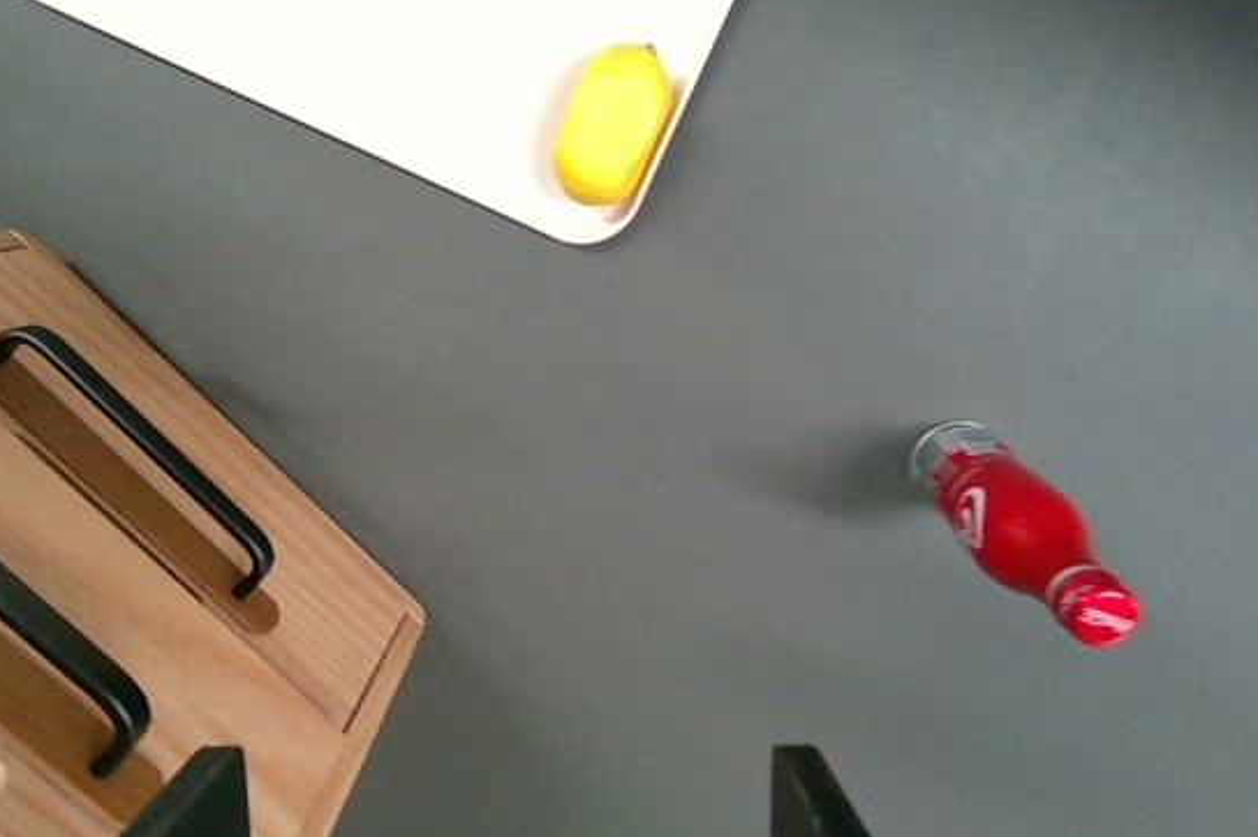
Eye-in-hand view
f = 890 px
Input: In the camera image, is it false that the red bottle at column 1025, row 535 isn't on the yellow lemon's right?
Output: yes
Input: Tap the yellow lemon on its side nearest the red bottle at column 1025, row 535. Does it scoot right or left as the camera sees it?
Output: left
